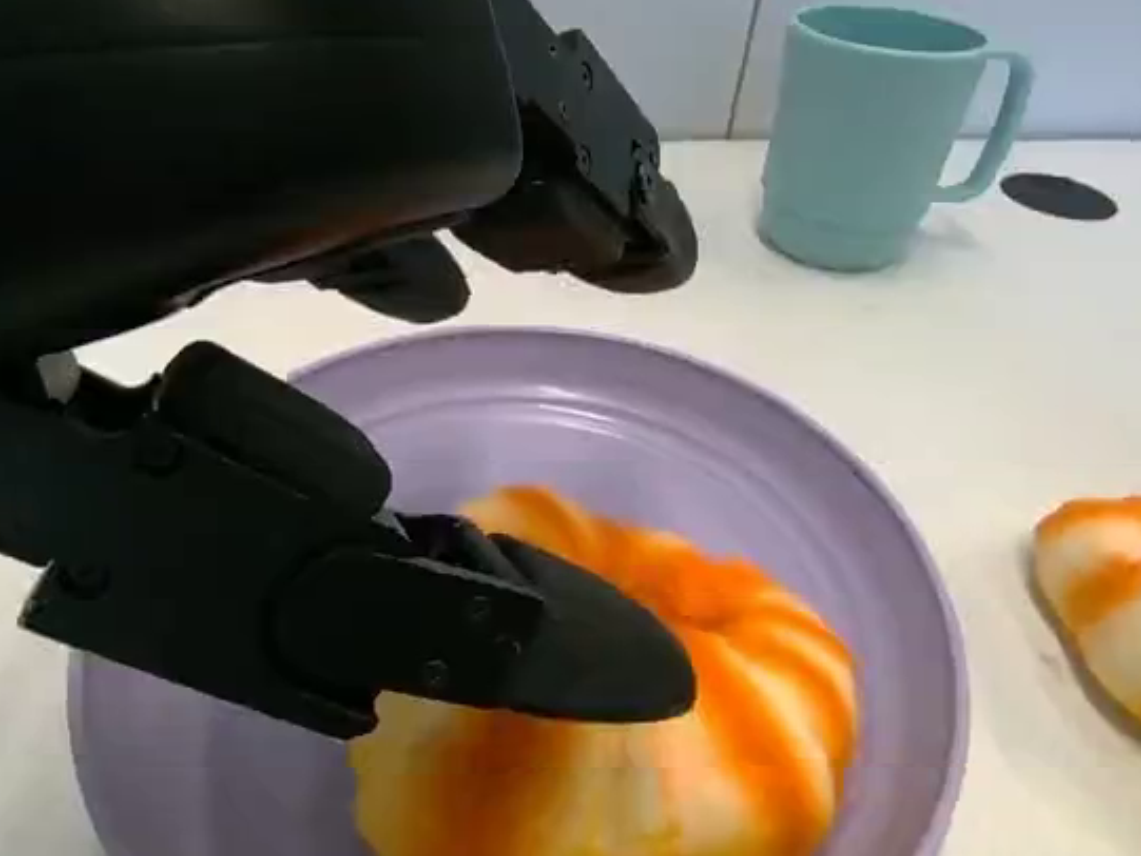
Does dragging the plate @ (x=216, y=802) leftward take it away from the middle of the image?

Yes

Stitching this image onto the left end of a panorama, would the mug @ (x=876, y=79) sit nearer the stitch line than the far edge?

Yes

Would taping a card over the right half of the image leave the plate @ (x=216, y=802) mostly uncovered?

Yes

